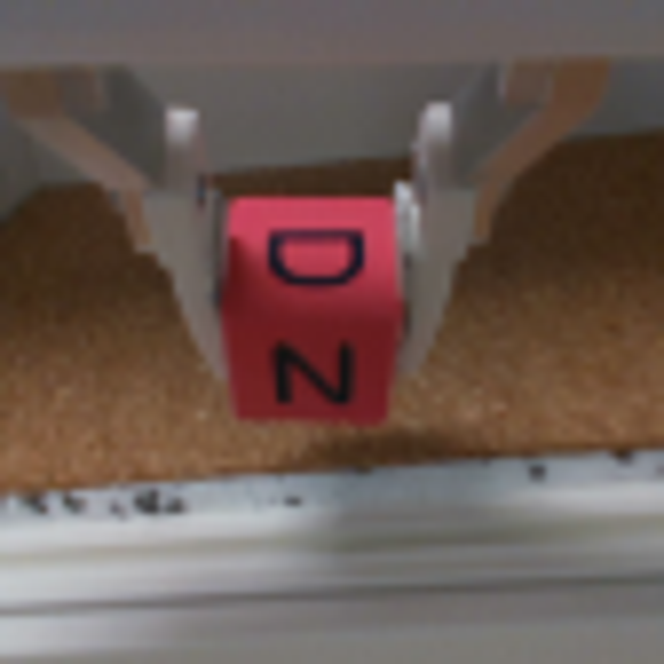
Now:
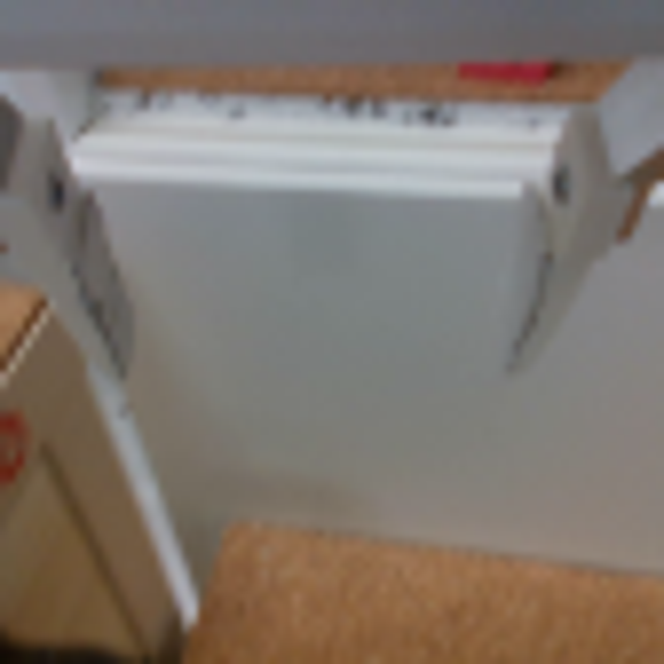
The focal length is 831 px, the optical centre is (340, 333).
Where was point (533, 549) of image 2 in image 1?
out of view
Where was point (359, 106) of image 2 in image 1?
[39, 506]
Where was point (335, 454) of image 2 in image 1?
out of view
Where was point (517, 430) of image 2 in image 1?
out of view
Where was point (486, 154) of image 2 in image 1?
[216, 563]
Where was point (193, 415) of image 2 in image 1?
out of view
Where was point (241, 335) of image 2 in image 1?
out of view
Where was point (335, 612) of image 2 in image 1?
out of view
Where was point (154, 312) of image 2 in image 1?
out of view
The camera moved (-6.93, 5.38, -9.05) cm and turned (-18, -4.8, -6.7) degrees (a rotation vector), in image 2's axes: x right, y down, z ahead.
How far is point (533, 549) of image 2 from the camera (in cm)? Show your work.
Match in image 1: out of view, so can't triangulate
Depth ≈ 44.8 cm
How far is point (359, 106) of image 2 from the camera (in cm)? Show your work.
Match in image 1: (39, 506)
Lens distortion: small
With the camera's turn undone = (39, 506) rotated by (18, 4.8, 6.7) degrees = (116, 210)
Parallax in x = 116 - 359 = -243 px
Pixels from centre = 116 - 340 = -224 px
Depth = (focal length · move right - pixels from centre · move ahead) / parallax = (831 · (-6.93) - (-224) · (-9.05)) / (-243) = (-5758.83 - 2027.2) / (-243) = -7786.03 / (-243) = 32.0 cm
